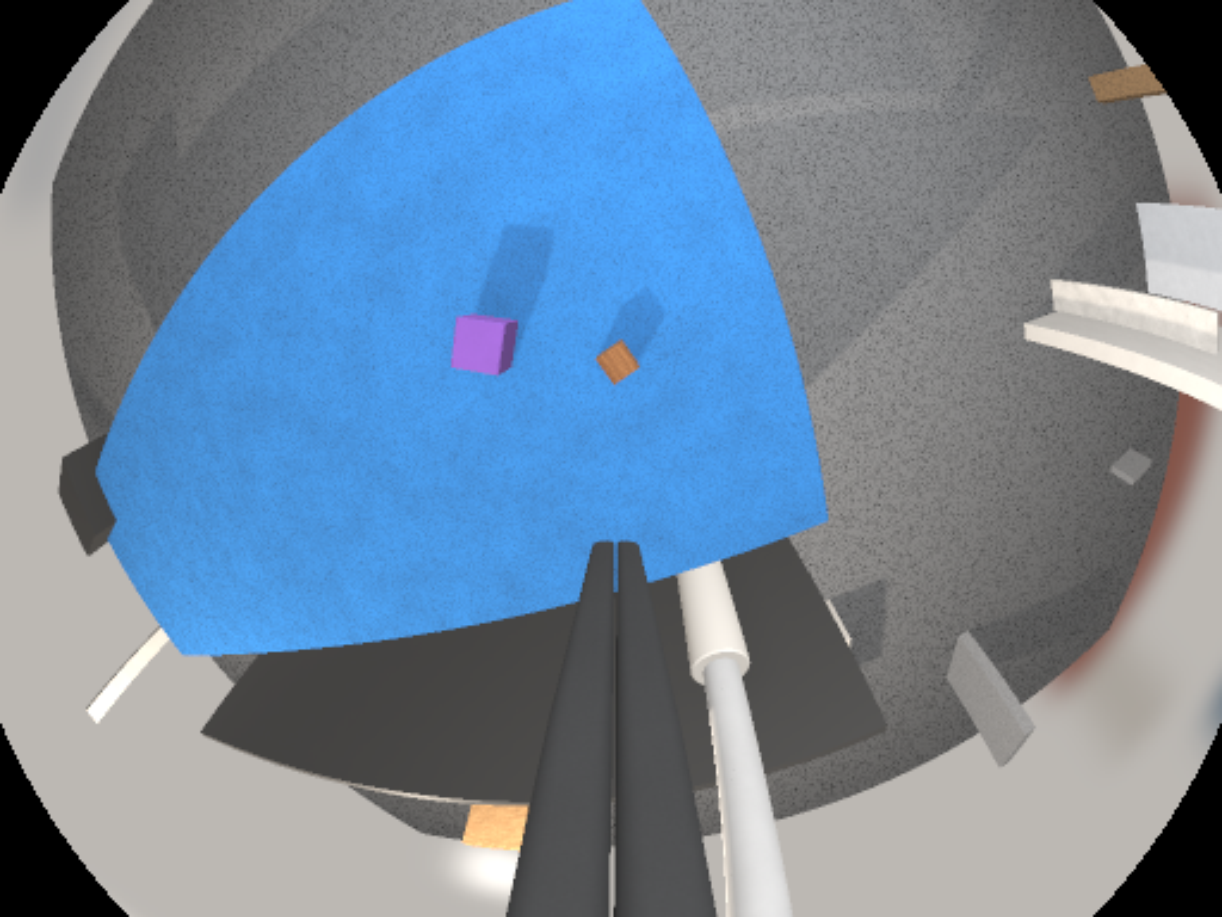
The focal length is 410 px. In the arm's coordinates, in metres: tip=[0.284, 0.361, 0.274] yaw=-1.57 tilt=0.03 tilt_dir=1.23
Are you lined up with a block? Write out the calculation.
Block: pixel (616, 361)
Going straight down, the gripper lands at: (624, 368)
Error right in the image: about -0.007 m
Error up in the image: about 0.007 m
Image right, in the arm's axes = (cos(yaw), sin(yaw)) = (cos(-1.57), sin(-1.57)) = (0.001, -1.000)
Image up, in the arm's axes = (-sin(yaw), cos(yaw)) = (1.000, 0.001)
Move = error right * image right + error up * image up = -0.007 * (0.001, -1.000) + 0.007 * (1.000, 0.001) = (0.007, 0.007) m
Goal = tip + move = (0.284, 0.361) + (0.007, 0.007) = (0.291, 0.368) m
Distance to move = sqrt(0.007^2 + 0.007^2) = 0.010 m
Lined up (within 0.02 m)? 0.010 < 0.02, so yes
